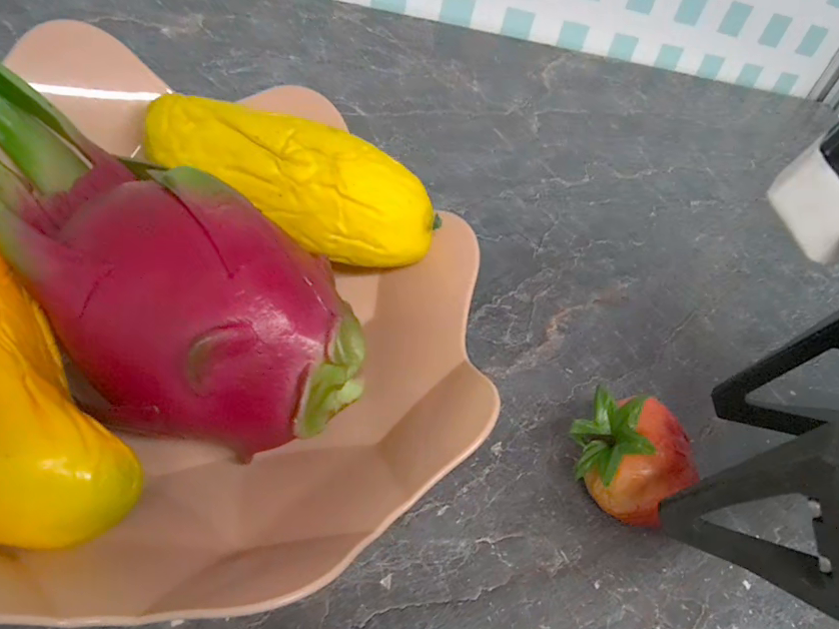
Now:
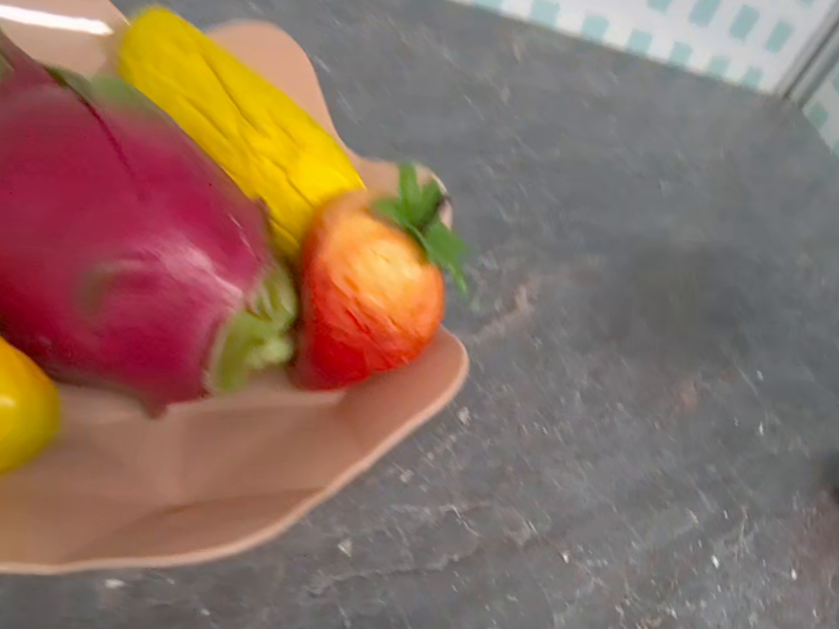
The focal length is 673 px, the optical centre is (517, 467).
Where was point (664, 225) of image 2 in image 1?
[694, 245]
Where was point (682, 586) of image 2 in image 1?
[713, 610]
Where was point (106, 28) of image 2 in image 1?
[152, 96]
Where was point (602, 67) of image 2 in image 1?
[630, 87]
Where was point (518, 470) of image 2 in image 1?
[549, 500]
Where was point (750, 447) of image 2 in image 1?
hidden
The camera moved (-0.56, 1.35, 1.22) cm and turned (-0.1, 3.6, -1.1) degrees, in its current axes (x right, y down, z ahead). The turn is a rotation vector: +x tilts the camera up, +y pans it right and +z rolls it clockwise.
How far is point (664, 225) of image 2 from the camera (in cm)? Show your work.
In image 1: (694, 245)
Lens distortion: small, but non-square pixels can throw off triangulation
Depth by eye ~ 49.7 cm
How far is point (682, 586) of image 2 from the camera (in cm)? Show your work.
In image 1: (713, 610)
Lens distortion: small, but non-square pixels can throw off triangulation
Depth by eye ~ 32.4 cm
